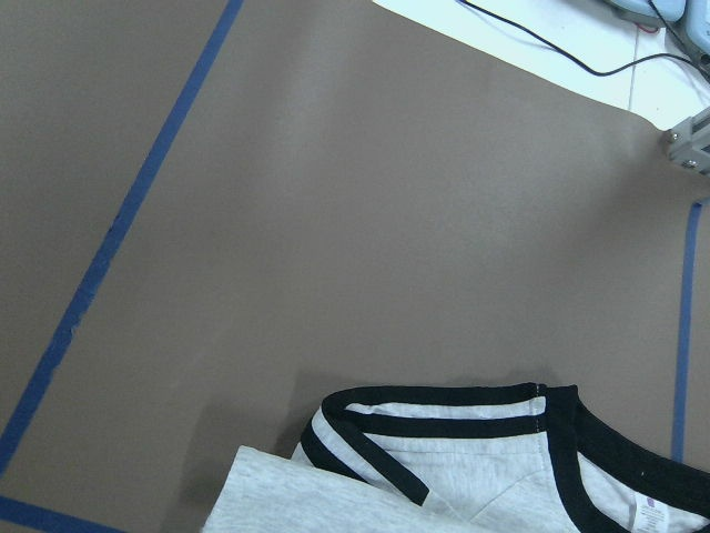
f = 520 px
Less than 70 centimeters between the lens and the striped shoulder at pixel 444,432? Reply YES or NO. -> YES
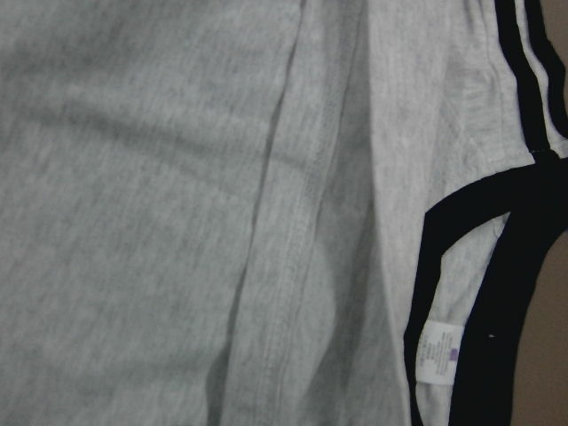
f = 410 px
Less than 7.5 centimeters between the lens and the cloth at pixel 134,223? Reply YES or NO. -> NO
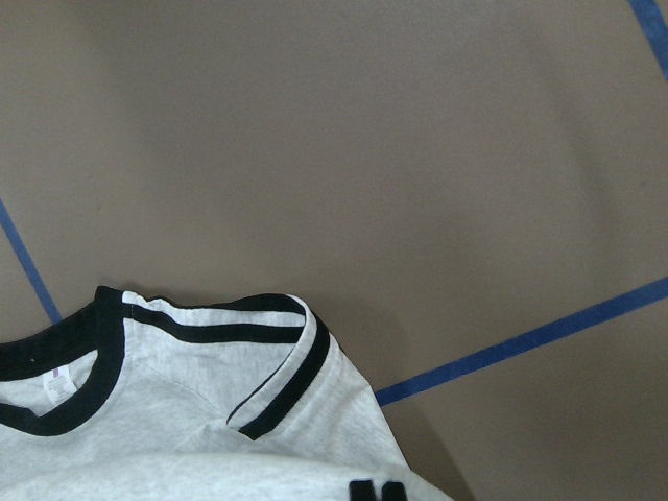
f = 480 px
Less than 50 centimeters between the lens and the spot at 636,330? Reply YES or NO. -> YES
